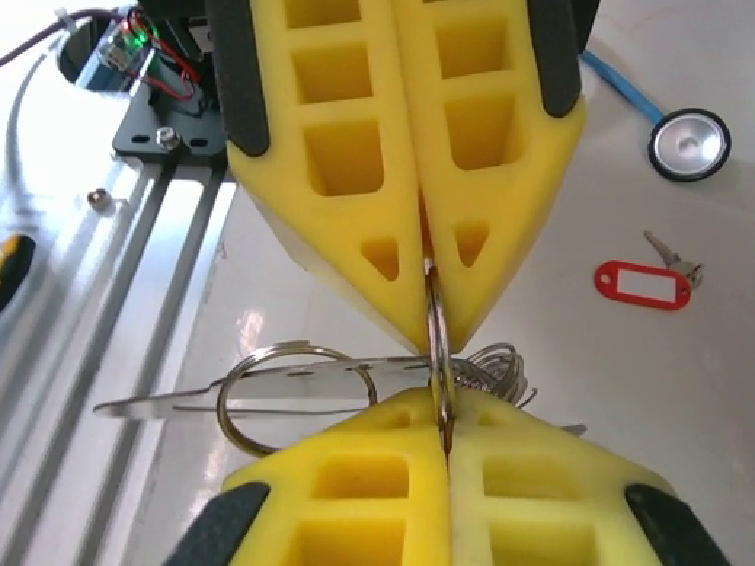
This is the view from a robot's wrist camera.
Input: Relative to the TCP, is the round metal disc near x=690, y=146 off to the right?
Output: Yep
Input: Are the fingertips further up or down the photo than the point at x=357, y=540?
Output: In the photo, the fingertips appear further up.
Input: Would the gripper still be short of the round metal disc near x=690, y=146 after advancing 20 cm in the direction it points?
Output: Yep
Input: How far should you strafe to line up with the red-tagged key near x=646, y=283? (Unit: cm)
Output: I need to move sideways to line up with the red-tagged key near x=646, y=283, and the move is 10.5 cm to the right.
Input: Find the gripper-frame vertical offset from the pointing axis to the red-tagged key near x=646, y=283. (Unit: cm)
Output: For the arm to point straight at the red-tagged key near x=646, y=283, its up/down shift in the gripper's own frame is 9.3 cm down.
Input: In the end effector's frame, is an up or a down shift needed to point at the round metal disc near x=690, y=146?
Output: To aim directly at the round metal disc near x=690, y=146, the end effector must shift, in its own frame, down.
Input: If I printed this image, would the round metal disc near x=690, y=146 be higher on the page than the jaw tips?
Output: Yep.
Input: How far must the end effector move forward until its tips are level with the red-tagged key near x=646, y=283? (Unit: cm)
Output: The axial distance from the jaws to the red-tagged key near x=646, y=283 is 18.4 cm.
